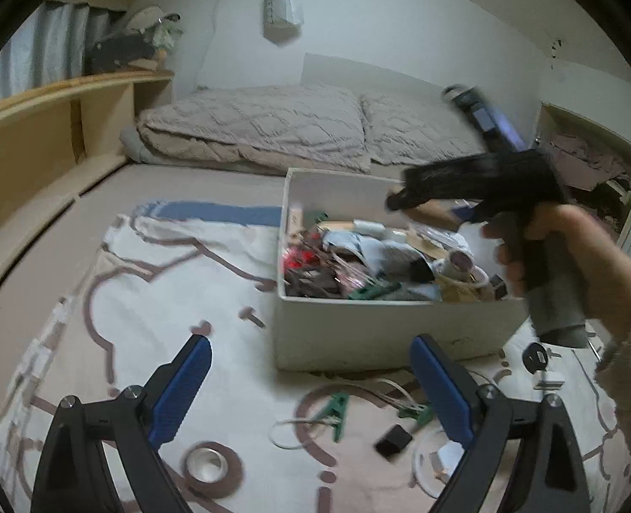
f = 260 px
is the plug at pixel column 443, row 458 more distant from the lens than the tape roll at pixel column 211, row 463
Return a boolean.
True
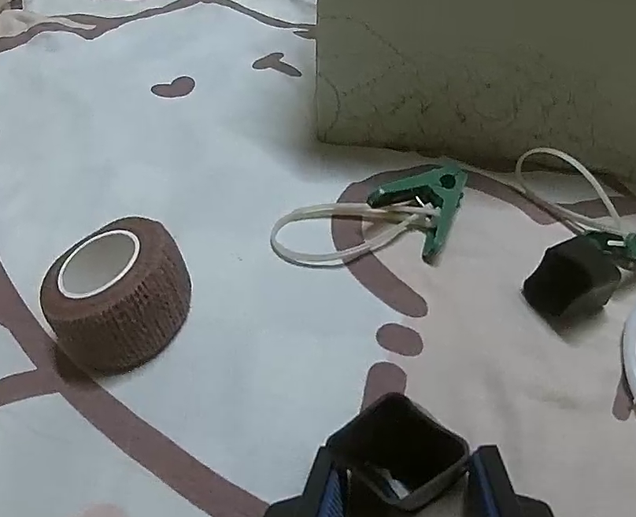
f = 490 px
is the brown bandage roll at pixel column 118, row 293 more distant from the lens than the small black square cup at pixel column 397, row 458
Return a boolean.
True
